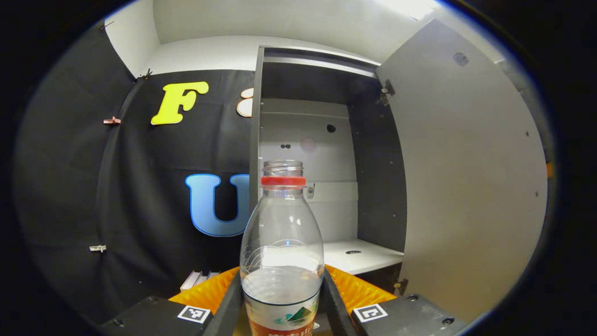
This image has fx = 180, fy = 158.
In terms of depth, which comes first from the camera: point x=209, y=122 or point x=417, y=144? point x=417, y=144
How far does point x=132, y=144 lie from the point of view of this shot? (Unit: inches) 23.1 inches
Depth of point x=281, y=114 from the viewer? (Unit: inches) 26.1 inches
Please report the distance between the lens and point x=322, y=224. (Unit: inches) 23.4 inches
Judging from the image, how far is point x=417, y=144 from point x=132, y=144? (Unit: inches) 42.8 inches
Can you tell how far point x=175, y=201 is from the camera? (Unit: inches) 24.4 inches
